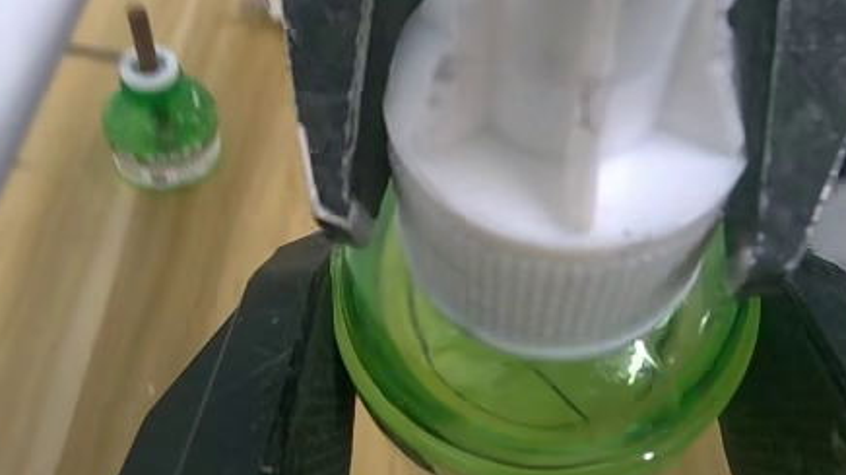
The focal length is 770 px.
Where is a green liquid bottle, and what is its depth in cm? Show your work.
Location: (542, 388)
Endpoints: (385, 116), (740, 117)
Apparent size = √((740 - 385)² + (117 - 116)²) = 355 px
Actual size ≈ 2.8 cm
Distance from the camera = focal length · actual size / apparent size = 770 · 2.8 / 355 = 6.1 cm
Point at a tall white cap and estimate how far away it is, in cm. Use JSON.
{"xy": [590, 109], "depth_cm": 5.3}
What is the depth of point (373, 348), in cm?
6.9
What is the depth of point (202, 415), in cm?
6.2
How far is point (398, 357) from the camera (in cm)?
6.8
